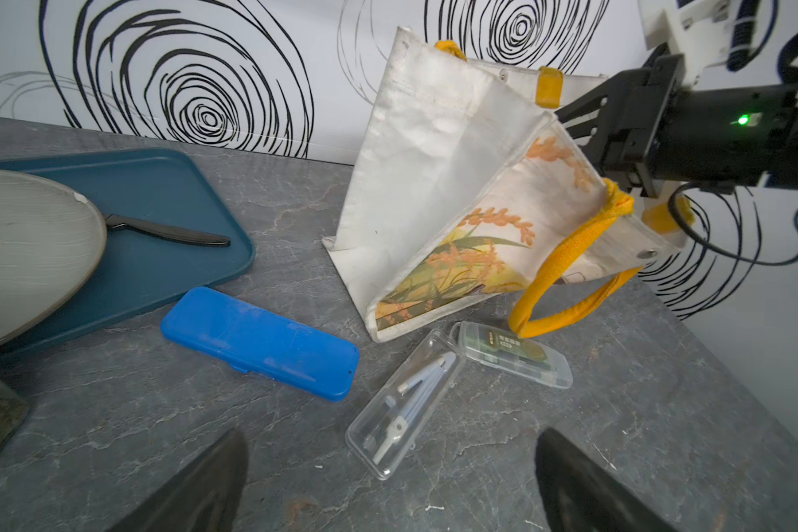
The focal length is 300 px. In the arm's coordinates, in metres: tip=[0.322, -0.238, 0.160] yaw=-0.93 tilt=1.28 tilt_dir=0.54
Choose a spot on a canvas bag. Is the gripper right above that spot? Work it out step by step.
Canvas bag: pixel (430, 161)
Where the gripper would land: (320, 519)
Offset right in the picture ≈ 0.036 m
Offset up in the picture ≈ 0.214 m
Picture right, in the arm's axes = (cos(yaw), sin(yaw)) = (cos(-0.93), sin(-0.93)) = (0.598, -0.802)
Picture up, in the arm's axes = (-sin(yaw), cos(yaw)) = (0.802, 0.598)
Move = offset right × picture right + offset up × picture up = 0.036 × (0.598, -0.802) + 0.214 × (0.802, 0.598) = (0.193, 0.099) m
New position = tip + move = (0.322, -0.238) + (0.193, 0.099) = (0.515, -0.139) m
Distance to move = √(0.193² + 0.099²) = 0.217 m
Lined up (within 0.02 m)? 0.217 ≥ 0.02, so no
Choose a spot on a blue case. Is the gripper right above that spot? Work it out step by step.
Blue case: pixel (260, 342)
Where the gripper would land: (320, 519)
Offset right in the picture ≈ -0.070 m
Offset up in the picture ≈ 0.105 m
Picture right, in the arm's axes = (cos(yaw), sin(yaw)) = (cos(-0.93), sin(-0.93)) = (0.598, -0.802)
Picture up, in the arm's axes = (-sin(yaw), cos(yaw)) = (0.802, 0.598)
Move = offset right × picture right + offset up × picture up = -0.070 × (0.598, -0.802) + 0.105 × (0.802, 0.598) = (0.042, 0.119) m
New position = tip + move = (0.322, -0.238) + (0.042, 0.119) = (0.364, -0.119) m
Distance to move = √(0.042² + 0.119²) = 0.126 m
Lined up (within 0.02 m)? 0.126 ≥ 0.02, so no
